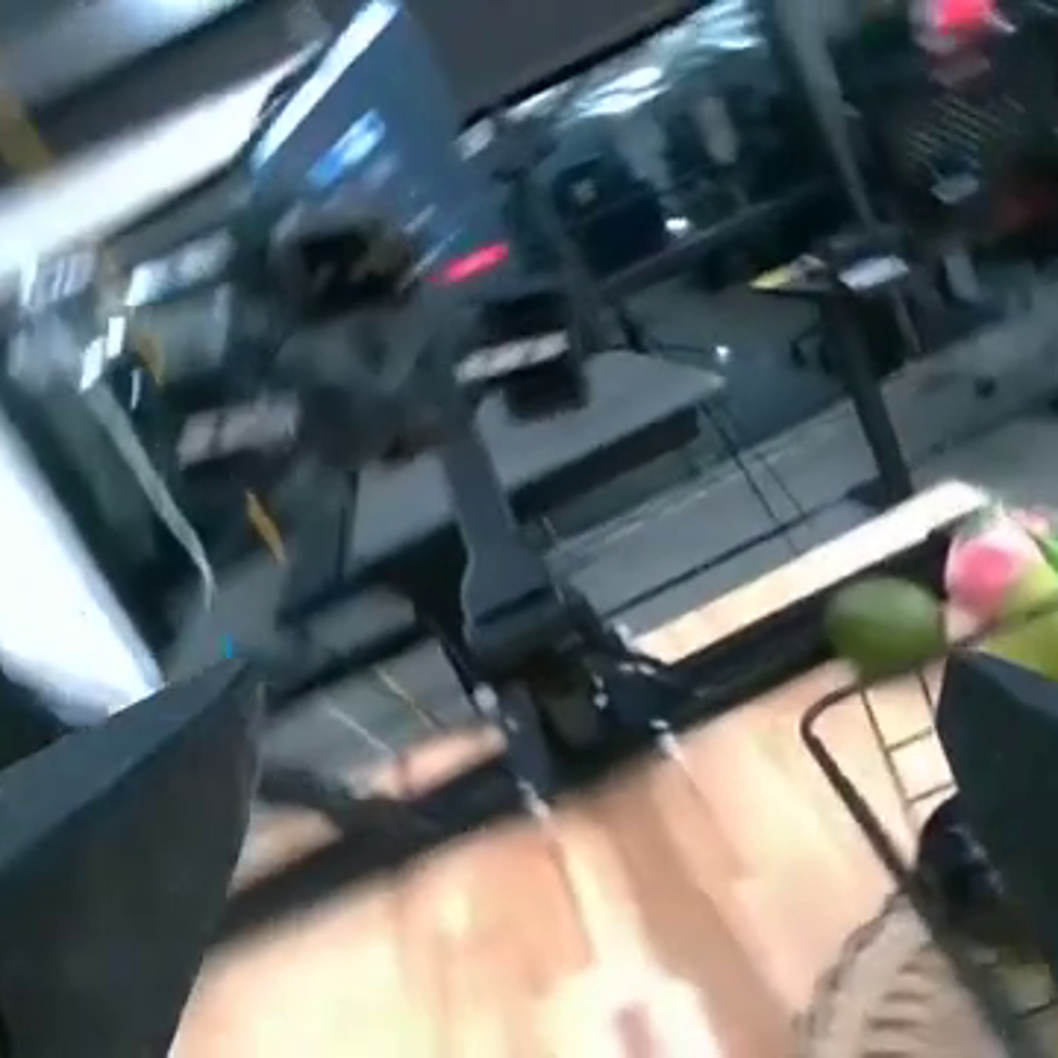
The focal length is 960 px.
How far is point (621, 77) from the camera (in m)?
3.514
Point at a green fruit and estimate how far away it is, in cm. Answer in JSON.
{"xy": [883, 621], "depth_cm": 63.5}
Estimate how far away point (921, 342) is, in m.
3.670
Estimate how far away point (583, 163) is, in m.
3.599
